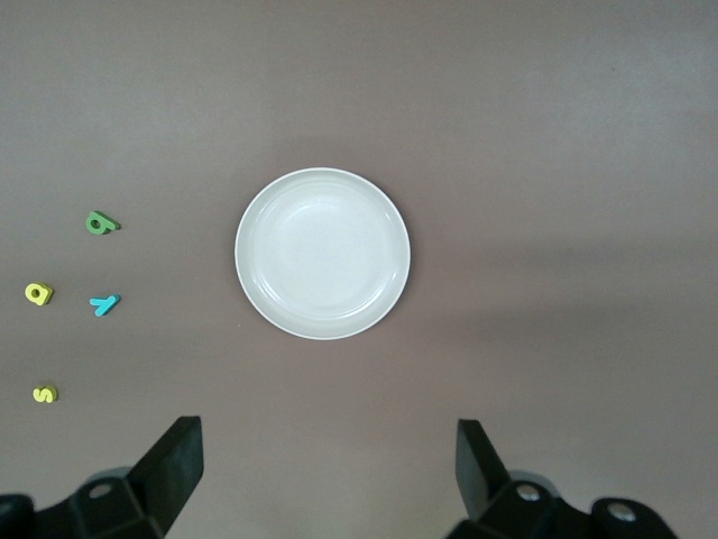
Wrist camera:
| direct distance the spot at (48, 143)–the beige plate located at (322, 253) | 0.336 m |
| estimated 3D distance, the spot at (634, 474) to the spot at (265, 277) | 0.550 m |
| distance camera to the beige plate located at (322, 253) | 0.512 m |
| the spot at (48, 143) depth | 0.491 m |
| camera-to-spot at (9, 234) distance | 0.516 m |
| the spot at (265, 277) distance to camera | 0.515 m |
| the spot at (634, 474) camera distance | 0.575 m |
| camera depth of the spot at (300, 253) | 0.512 m |
